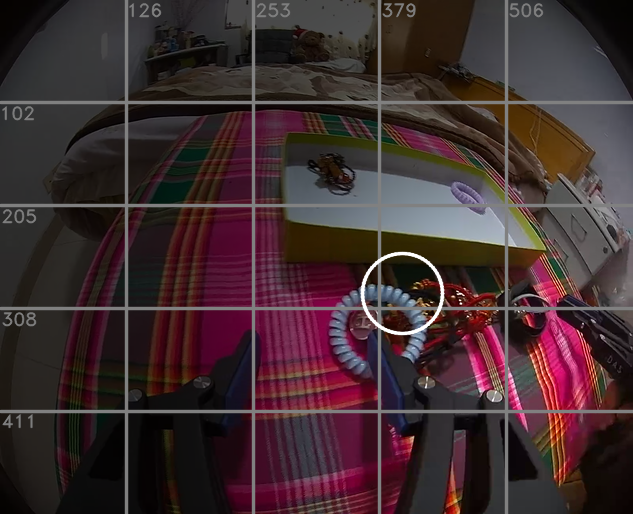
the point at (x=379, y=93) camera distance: 96.2 cm
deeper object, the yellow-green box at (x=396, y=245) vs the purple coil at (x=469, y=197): the purple coil
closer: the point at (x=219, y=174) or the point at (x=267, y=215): the point at (x=267, y=215)
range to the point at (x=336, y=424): 10.4 cm
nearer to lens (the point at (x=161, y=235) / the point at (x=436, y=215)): the point at (x=161, y=235)
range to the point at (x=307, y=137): 22.9 cm
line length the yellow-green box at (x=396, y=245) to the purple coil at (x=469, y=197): 18.9 cm
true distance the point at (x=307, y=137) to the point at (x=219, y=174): 9.9 cm
